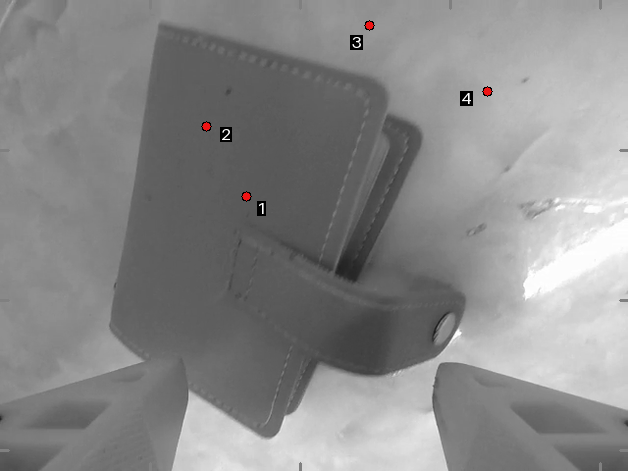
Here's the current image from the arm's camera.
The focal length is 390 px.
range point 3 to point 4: 1.4 inches.
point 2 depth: 3.8 inches.
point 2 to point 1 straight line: 0.8 inches.
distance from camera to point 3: 4.0 inches.
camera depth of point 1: 3.8 inches.
